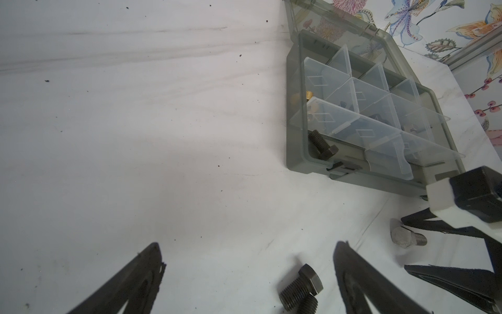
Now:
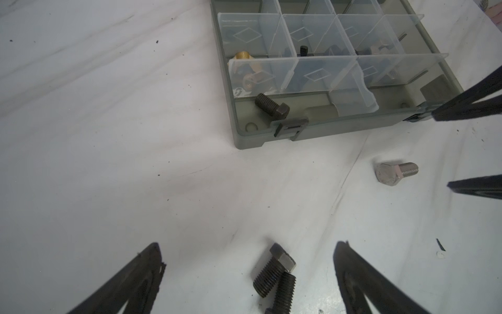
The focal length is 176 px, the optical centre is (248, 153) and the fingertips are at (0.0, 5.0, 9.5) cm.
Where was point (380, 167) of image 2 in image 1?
[396, 229]
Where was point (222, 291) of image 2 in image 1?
[250, 293]
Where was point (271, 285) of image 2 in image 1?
[297, 301]
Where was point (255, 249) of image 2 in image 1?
[285, 264]
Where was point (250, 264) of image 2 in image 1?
[278, 277]
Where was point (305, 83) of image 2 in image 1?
[349, 135]
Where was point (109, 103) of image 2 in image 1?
[191, 89]
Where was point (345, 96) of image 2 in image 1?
[381, 159]
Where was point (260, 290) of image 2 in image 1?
[287, 302]
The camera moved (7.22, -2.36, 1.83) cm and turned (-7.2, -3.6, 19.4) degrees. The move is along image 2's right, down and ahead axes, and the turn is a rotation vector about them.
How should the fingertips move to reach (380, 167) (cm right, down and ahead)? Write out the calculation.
In image 1: (396, 229)
Lens distortion: small
With the camera's turn undone = (396, 229) rotated by (7.2, 3.6, -19.4) degrees = (425, 152)
Shift in x = 425 − 380 = 45 px
Pixels from centre = 425 − 248 = 177 px
Depth = (focal length × move right − pixels from centre × move ahead) / shift = (176 × 7.22 − 177 × 1.83) / 45 = (1270.72 − 323.91) / 45 = 946.81 / 45 = 21.0 cm
Right of the camera = (x − centre x) × depth / focal length = (380 − 248) × 21.0 / 176 = 15.8 cm
Down from the camera = (y − centre y) × depth / focal length = (167 − 153) × 21.0 / 176 = 1.7 cm
From the fingertips = (right, down, depth) − fingertips = (15.8, 1.7, 21.0) − (0.0, 5.0, 9.5) = (15.8, -3.3, 11.5) cm
Between the fingers? no
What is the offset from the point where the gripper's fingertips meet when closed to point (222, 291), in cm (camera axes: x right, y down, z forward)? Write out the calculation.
In image 1: (250, 293)
Lens distortion: small
With the camera's turn undone = (250, 293) rotated by (7.2, 3.6, -19.4) degrees = (300, 252)
Shift in x = 300 − 222 = 78 px
Pixels from centre = 300 − 248 = 52 px
Depth = (focal length × move right − pixels from centre × move ahead) / shift = (176 × 7.22 − 52 × 1.83) / 78 = (1270.72 − 95.16) / 78 = 1175.56 / 78 = 15.1 cm
Right of the camera ≈ -2.2 cm
Down from the camera ≈ 11.1 cm
From the fingertips = (right, down, depth) − fingertips = (-2.2, 11.1, 15.1) − (0.0, 5.0, 9.5) = (-2.2, 6.1, 5.6) cm
Between the fingers? no
